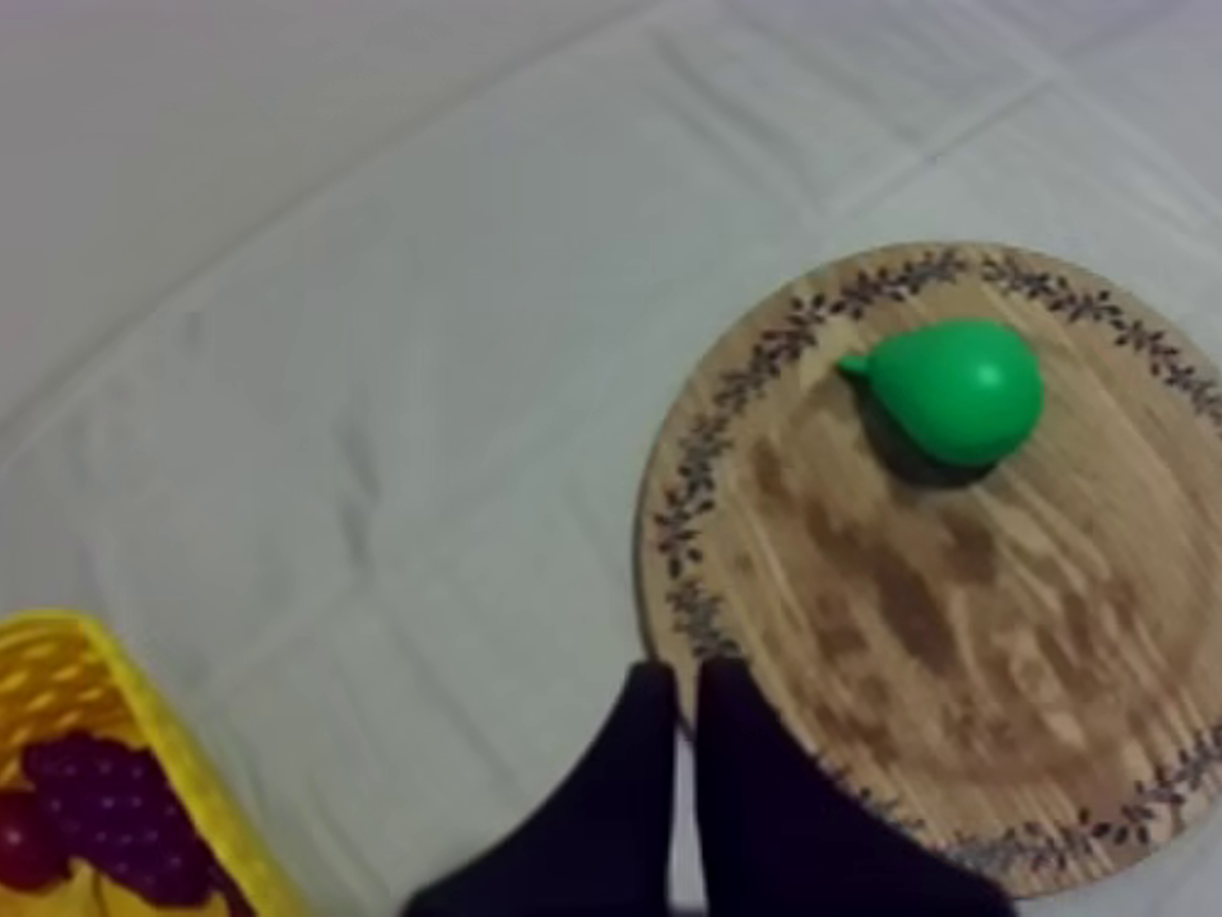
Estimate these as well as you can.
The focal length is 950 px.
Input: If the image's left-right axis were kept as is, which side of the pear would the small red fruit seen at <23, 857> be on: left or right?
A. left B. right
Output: A
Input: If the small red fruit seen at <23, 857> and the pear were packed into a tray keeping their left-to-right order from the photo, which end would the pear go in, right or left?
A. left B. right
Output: B
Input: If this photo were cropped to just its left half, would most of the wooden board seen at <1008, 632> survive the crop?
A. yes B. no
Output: B
